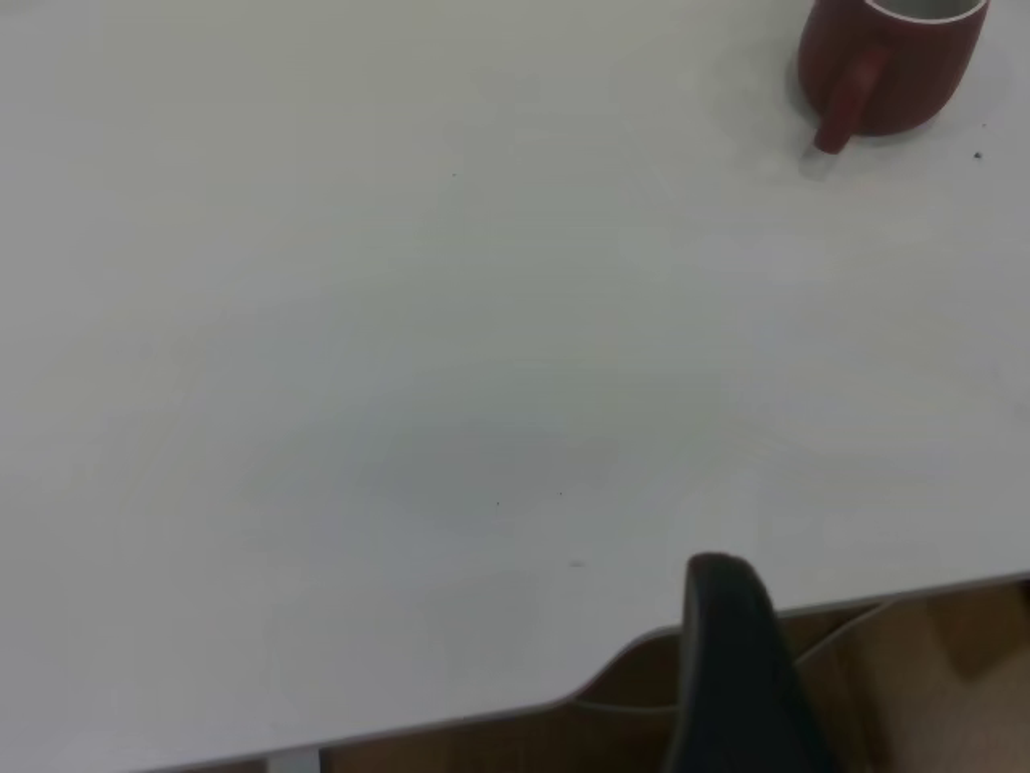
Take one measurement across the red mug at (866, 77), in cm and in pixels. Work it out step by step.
Actual span ≈ 8.5 cm
Opposite edges: (799, 77), (961, 77)
Apparent span = 961 - 799 = 162 px
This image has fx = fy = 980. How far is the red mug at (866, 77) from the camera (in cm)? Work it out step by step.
Depth = focal length * actual span / apparent span = 980 * 8.5 / 162 = 51.4 cm
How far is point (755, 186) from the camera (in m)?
0.561
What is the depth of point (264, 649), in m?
0.455
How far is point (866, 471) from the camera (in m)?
0.487
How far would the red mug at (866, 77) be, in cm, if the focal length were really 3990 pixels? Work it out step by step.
Depth = focal length * actual span / apparent span = 3990 * 8.5 / 162 = 209.4 cm
